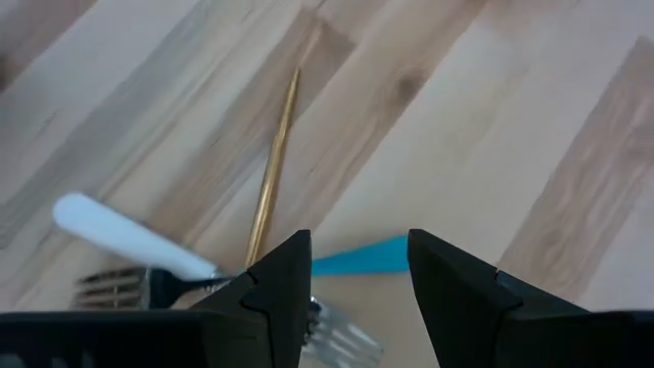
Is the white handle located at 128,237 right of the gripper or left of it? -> left
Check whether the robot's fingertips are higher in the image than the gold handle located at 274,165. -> no
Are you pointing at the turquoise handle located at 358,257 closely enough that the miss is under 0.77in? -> no
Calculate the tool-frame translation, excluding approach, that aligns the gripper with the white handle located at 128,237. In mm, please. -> 111mm left, then 24mm down
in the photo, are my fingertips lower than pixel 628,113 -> yes
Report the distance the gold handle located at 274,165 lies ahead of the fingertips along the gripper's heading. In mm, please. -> 73mm
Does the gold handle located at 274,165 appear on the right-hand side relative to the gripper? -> no
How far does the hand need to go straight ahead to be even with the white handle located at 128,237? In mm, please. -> 48mm
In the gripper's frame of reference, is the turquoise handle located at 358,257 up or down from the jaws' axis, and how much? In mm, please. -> 34mm down
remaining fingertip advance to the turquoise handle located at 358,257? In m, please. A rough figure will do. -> 0.05m
